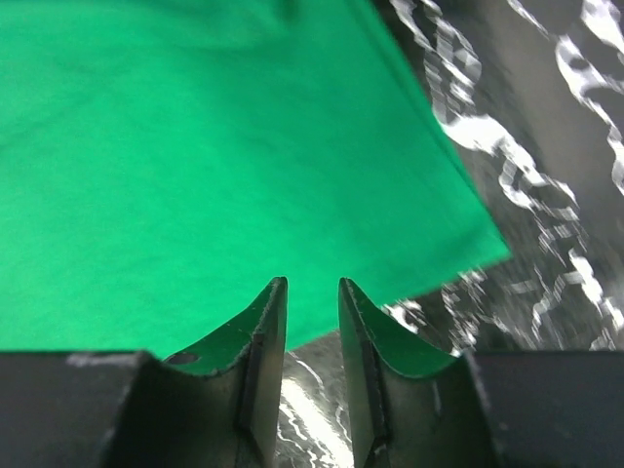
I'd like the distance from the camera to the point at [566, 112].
Somewhere near 17.3 centimetres.
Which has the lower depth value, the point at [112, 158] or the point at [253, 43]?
The nearer one is the point at [253, 43].
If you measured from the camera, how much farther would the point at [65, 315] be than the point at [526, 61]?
By about 10.9 centimetres.
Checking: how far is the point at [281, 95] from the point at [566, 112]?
The distance is about 13.4 centimetres.
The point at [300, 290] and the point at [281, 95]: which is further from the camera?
The point at [300, 290] is deeper.
